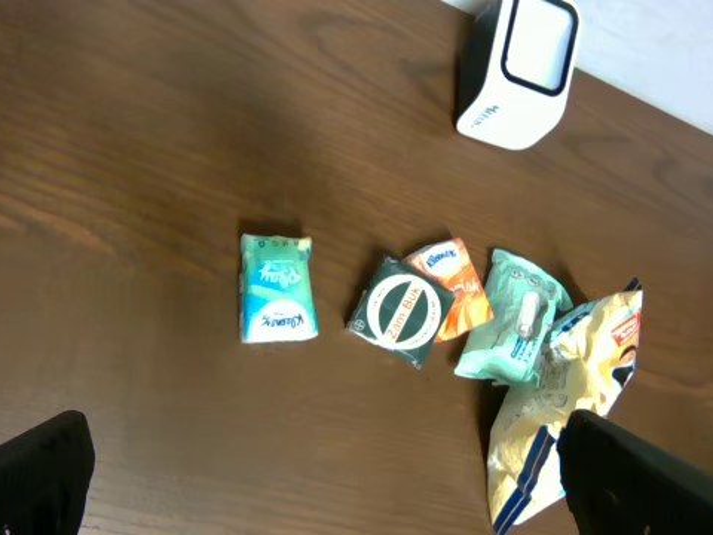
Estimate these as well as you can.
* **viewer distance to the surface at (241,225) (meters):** 0.360
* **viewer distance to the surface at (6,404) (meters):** 0.274
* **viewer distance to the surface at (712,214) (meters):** 0.601
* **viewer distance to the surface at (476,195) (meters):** 0.459
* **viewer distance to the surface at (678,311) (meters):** 0.537
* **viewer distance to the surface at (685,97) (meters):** 0.586
